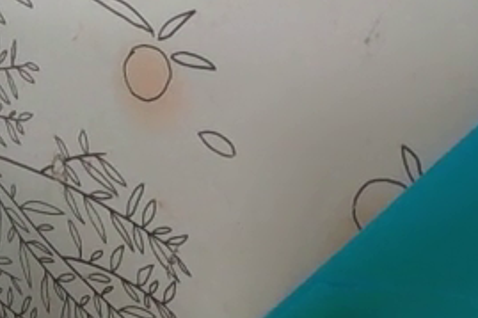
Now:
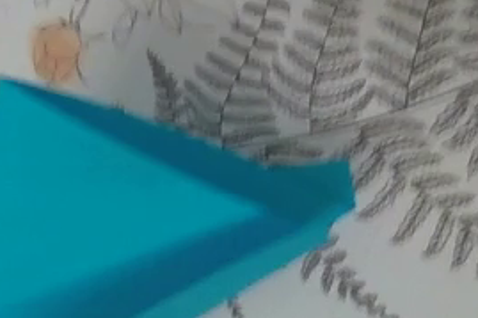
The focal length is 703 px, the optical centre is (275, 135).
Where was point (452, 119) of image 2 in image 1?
out of view
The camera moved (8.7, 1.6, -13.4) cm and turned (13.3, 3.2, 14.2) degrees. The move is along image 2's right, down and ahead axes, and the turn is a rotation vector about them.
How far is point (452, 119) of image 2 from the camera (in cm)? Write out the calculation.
In image 1: out of view, so can't triangulate
Estimated depth ≈ 15.6 cm
